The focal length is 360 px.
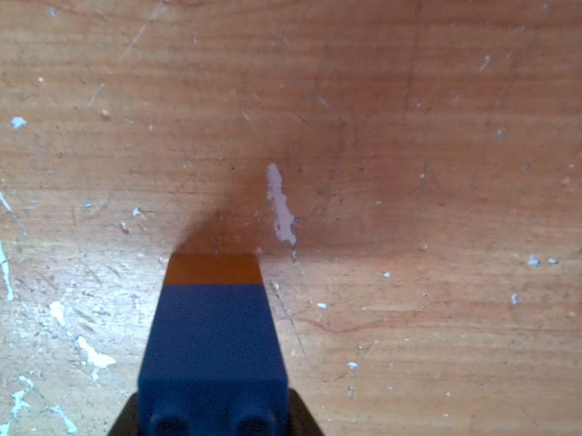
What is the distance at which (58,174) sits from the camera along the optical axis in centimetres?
10.9

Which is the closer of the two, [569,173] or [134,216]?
[134,216]

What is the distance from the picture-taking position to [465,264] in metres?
0.15

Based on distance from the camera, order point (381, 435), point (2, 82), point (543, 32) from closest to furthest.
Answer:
1. point (2, 82)
2. point (543, 32)
3. point (381, 435)

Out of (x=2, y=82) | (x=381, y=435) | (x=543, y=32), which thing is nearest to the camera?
(x=2, y=82)

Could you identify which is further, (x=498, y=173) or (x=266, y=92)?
(x=498, y=173)

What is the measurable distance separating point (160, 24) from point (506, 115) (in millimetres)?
113

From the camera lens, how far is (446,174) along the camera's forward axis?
0.14m

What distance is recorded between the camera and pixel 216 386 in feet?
0.25

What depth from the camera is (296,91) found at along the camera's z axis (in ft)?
0.39

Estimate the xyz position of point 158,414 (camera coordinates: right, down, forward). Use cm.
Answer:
(-2.7, 3.7, 7.2)

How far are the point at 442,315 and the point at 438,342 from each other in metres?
0.01

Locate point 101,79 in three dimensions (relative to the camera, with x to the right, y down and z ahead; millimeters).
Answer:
(-60, -41, 104)

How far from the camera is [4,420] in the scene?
13.2 centimetres

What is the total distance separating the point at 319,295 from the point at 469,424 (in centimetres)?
8.3

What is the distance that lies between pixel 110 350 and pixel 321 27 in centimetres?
13.0

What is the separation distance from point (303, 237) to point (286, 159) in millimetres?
27

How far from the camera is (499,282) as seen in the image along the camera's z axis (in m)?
0.15

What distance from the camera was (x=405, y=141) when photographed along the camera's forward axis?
0.13 m

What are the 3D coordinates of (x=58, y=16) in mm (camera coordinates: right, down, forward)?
(-70, -57, 97)

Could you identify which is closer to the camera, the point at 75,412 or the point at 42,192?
the point at 42,192

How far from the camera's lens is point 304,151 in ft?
0.41

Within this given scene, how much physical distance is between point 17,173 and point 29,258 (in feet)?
0.10
